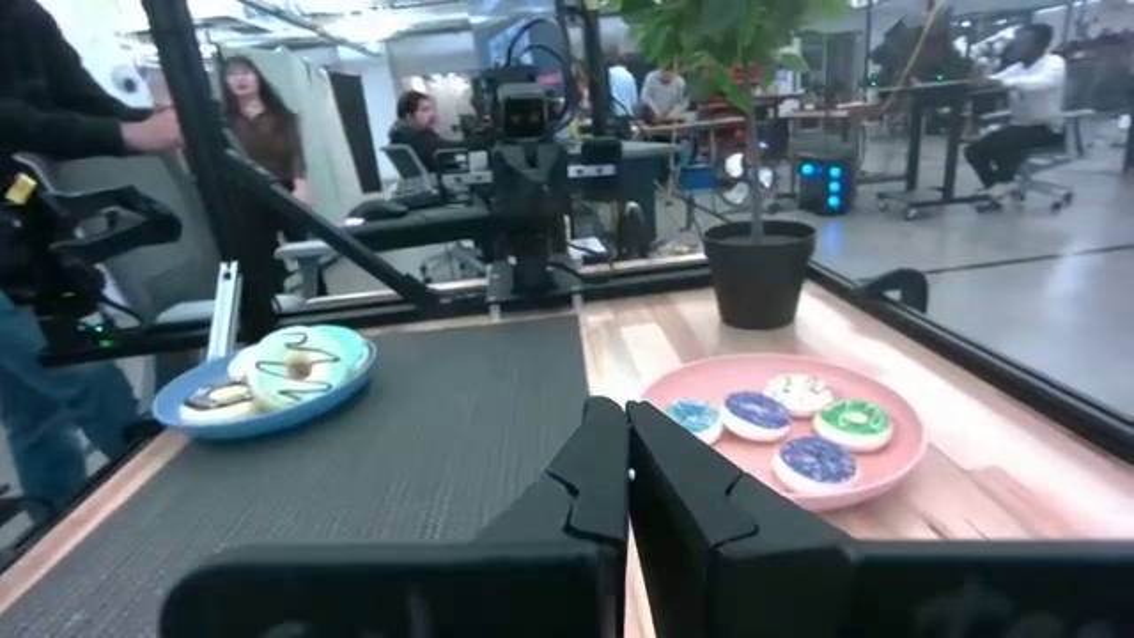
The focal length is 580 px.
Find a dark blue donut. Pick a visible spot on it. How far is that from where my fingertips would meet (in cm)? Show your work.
Where the fingertips would meet: pixel (624, 423), depth ~ 10.9 cm
Dark blue donut: pixel (753, 406), depth ~ 42.2 cm
Ahead = object depth - fingertip depth = 42.2 - 10.9 = 31.3 cm
Right of the fingertips ~ 12.6 cm
Down from the fingertips ~ 4.2 cm
Distance = sqrt(ahead**2 + right**2 + down**2) = sqrt(31.3**2 + 12.6**2 + 4.2**2) = 34.0 cm
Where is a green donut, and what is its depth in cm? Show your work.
Pixel: (856, 417)
Edges: (821, 418), (890, 418)
Span in the image = 890 - 821 = 69 px
True span ~ 4.5 cm
Depth = focal length * true span / span in the image = 580 * 4.5 / 69 = 37.8 cm
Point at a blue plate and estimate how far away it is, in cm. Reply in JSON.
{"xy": [206, 374], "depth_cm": 56.7}
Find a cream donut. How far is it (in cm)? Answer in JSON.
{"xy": [302, 365], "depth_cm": 51.1}
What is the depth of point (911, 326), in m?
0.562
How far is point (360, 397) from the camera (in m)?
0.559
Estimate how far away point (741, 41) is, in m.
0.522
